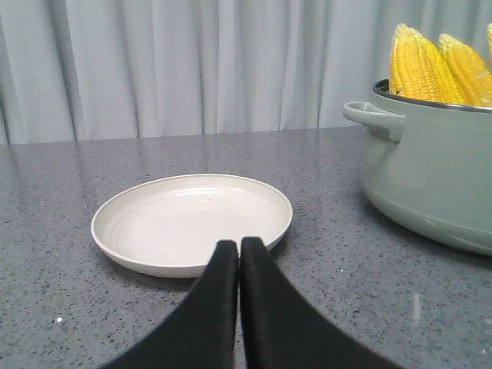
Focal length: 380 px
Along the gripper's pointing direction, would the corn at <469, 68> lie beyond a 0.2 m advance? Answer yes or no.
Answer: yes
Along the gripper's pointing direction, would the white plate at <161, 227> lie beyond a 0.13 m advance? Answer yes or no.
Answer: yes
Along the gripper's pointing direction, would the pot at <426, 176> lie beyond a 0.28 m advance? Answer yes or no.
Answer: no
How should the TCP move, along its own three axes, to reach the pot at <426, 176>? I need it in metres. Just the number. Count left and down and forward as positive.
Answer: [-0.166, 0.056, 0.202]
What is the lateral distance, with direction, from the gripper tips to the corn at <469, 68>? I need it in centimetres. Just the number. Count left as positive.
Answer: -27.1
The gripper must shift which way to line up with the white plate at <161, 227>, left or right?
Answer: left
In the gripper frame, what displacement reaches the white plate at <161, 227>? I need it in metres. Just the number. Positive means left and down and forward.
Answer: [0.075, 0.132, 0.249]
